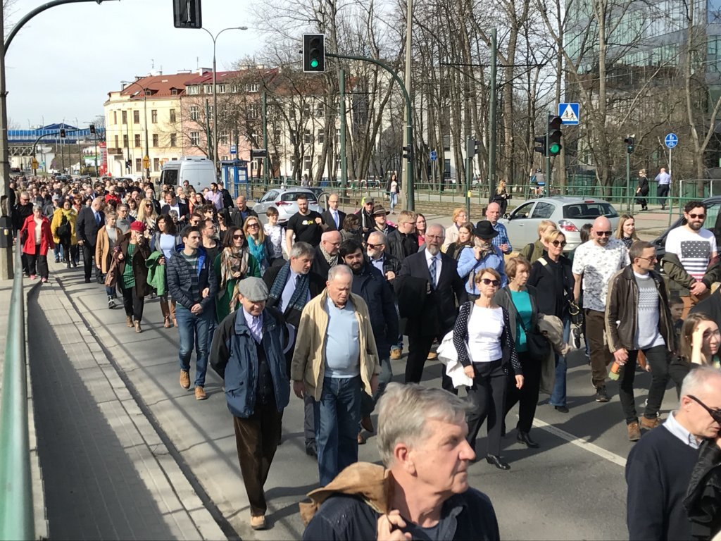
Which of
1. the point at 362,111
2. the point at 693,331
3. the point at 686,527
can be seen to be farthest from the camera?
the point at 362,111

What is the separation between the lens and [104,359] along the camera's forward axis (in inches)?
423

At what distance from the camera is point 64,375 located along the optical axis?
32.8ft

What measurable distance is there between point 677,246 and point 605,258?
149 centimetres

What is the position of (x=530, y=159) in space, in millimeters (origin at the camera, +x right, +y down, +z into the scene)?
(9100, -5935, 46469)

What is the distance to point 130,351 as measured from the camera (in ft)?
37.3

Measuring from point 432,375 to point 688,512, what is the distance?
6.60 meters

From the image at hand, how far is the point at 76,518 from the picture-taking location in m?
5.70

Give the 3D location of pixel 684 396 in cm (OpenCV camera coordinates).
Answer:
(129, 50, 346)

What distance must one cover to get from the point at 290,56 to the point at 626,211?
1258 inches

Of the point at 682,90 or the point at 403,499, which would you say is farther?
the point at 682,90

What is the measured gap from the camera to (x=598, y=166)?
40781mm

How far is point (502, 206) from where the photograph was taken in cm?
2825

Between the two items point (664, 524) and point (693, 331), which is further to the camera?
point (693, 331)

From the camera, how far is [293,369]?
6.00 meters

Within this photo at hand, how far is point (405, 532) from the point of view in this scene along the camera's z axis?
7.95ft

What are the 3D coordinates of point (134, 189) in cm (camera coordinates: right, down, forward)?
(-919, -330, 3525)

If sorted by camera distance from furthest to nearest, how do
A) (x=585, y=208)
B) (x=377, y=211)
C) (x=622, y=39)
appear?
(x=622, y=39), (x=585, y=208), (x=377, y=211)

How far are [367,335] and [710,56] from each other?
2098 inches

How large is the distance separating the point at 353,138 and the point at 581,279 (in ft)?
176

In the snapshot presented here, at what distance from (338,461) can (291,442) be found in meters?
1.59

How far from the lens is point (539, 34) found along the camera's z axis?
40094 millimetres

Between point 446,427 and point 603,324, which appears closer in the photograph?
point 446,427
